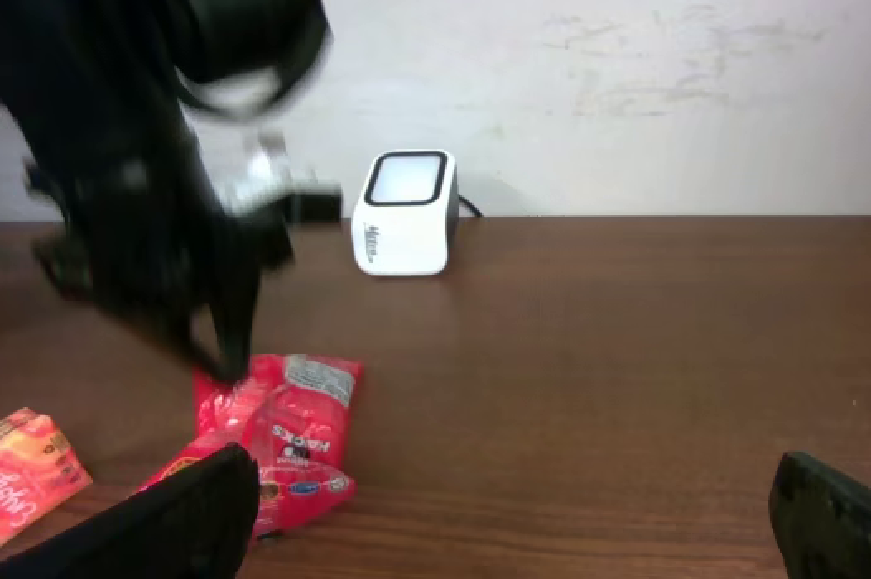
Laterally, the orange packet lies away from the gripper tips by twenty-five centimetres to the left.
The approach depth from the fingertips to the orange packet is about fourteen centimetres.
